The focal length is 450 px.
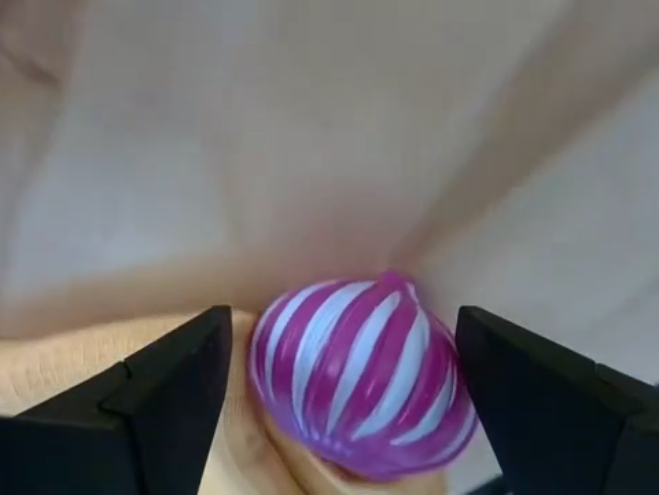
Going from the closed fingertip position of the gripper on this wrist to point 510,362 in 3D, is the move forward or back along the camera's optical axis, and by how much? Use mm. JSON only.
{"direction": "back", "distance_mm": 24}

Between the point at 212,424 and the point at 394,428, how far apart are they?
0.04 meters

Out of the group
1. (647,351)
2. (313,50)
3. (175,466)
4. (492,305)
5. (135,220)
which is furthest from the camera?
(647,351)

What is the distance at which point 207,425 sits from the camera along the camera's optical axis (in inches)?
3.41

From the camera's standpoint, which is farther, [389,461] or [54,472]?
[389,461]

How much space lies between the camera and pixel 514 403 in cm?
8.4

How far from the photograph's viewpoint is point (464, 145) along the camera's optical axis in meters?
0.11

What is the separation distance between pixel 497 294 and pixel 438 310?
0.75 inches

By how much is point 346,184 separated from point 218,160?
0.03 meters

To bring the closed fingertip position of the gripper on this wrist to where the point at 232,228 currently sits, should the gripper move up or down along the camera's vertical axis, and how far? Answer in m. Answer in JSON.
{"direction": "up", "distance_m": 0.025}

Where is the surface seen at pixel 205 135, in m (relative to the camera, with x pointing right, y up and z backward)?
(-0.028, 0.026, -0.101)

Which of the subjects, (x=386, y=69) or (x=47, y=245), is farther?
(x=47, y=245)

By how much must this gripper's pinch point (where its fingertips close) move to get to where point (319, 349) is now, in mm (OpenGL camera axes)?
(-9, -3, 6)

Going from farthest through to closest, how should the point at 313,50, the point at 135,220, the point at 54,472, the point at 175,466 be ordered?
the point at 135,220 > the point at 313,50 > the point at 175,466 > the point at 54,472

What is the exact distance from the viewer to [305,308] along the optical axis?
0.11 meters

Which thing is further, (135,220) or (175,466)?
(135,220)

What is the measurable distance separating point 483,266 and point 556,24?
0.07 meters

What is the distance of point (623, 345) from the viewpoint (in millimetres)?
166

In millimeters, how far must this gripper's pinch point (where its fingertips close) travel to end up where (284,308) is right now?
19

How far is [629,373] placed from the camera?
179mm

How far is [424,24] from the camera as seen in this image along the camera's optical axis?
0.09 m

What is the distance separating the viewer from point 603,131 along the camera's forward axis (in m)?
0.11

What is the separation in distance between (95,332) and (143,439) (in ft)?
0.25

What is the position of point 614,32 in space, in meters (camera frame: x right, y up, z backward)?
(0.059, 0.045, -0.094)

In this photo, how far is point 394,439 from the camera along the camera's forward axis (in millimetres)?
103

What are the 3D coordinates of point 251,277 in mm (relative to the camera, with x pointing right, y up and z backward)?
(-23, -9, -129)

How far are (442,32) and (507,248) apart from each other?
0.07 metres
